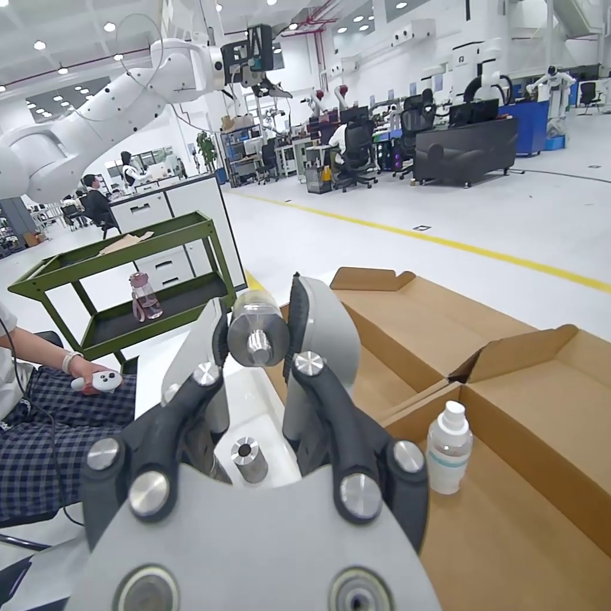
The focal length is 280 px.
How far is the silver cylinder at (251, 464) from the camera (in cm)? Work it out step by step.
True size ≈ 6.3 cm
Edges: (239, 439), (260, 482)
Size in pixels = sqrt((260 - 239)^2 + (482 - 439)^2) = 48 px
Depth = focal length * true size / size in pixels = 280 * 6.3 / 48 = 36.8 cm
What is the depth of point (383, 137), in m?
4.489
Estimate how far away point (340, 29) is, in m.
5.459
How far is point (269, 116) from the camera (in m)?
5.974
